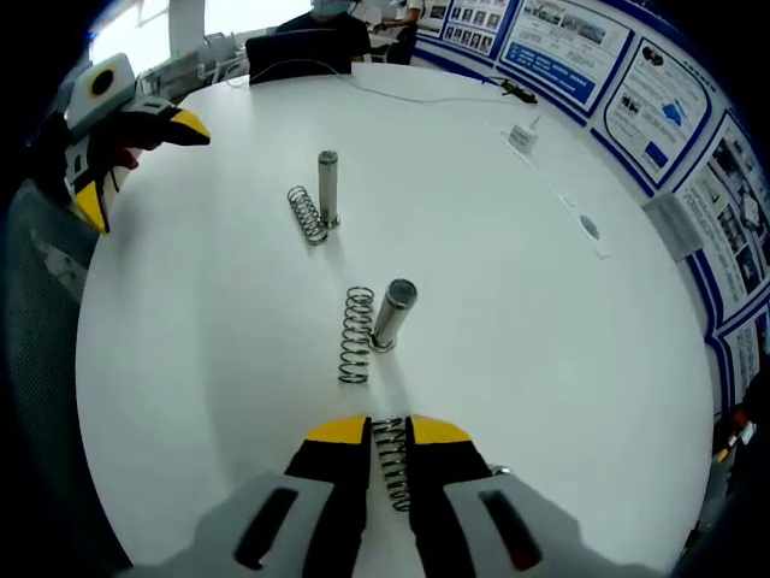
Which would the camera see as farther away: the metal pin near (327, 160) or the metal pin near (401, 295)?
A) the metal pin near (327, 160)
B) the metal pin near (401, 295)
A)
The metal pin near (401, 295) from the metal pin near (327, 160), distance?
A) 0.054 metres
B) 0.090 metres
B)
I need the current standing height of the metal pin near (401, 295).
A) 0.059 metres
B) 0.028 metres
A)
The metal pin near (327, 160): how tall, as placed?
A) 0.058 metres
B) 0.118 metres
A)
